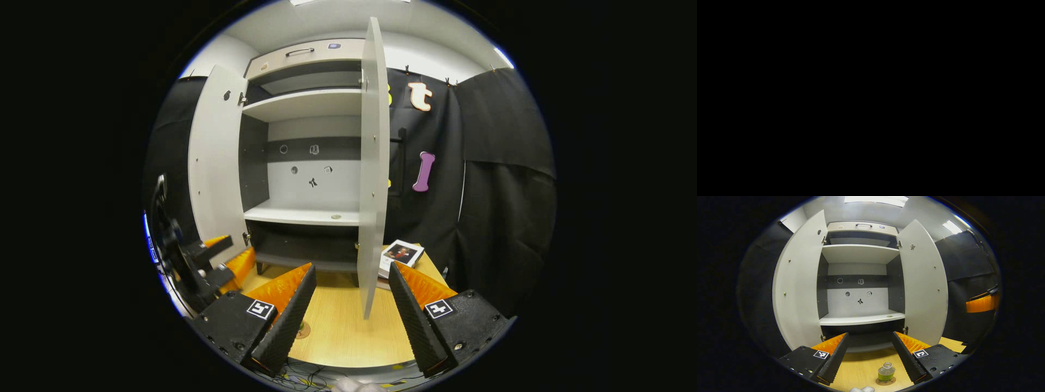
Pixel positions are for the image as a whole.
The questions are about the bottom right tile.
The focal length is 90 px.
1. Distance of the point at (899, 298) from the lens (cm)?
The camera is 55.5 cm from the point at (899, 298).
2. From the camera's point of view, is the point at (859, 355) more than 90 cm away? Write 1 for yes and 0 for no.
0
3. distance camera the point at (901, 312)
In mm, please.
The depth is 526 mm.
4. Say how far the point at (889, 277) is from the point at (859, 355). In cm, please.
~69.9 cm
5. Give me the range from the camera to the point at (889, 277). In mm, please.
Roughly 668 mm.
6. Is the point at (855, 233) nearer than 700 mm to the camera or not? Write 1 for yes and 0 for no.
1
